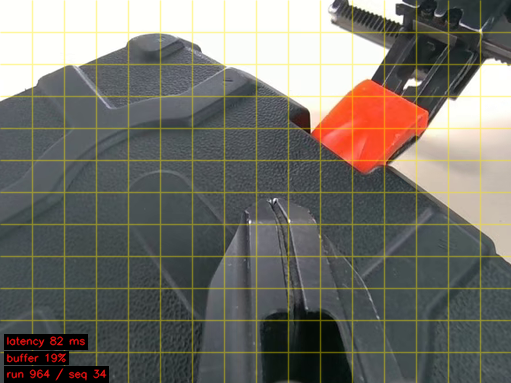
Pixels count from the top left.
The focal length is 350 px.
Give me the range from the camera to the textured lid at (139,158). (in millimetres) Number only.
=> 127
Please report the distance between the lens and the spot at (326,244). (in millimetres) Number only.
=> 78
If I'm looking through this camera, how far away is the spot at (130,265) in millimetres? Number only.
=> 102
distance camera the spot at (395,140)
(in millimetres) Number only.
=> 124
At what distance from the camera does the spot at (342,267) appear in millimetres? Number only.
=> 71
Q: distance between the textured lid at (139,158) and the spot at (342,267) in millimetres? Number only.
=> 87
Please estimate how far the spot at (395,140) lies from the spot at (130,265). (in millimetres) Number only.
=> 97
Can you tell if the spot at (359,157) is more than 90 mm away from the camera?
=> Yes
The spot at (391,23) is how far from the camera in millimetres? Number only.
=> 167
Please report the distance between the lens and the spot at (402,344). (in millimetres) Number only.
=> 93
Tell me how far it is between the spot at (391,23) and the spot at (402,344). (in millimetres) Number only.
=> 144
